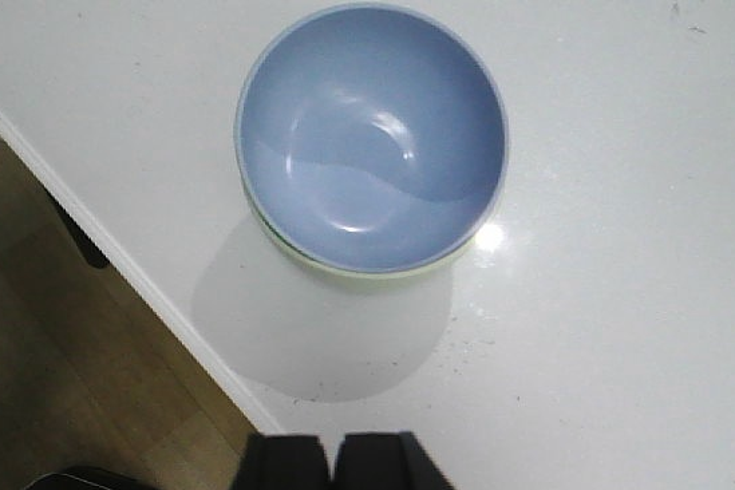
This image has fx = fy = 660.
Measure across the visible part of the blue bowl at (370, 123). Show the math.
Physical size: about 13.3 cm
Edges: (236, 139), (504, 139)
Apparent size = 504 - 236 = 268 px
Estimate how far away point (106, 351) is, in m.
1.18
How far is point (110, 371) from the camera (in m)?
1.16
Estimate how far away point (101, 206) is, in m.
0.40
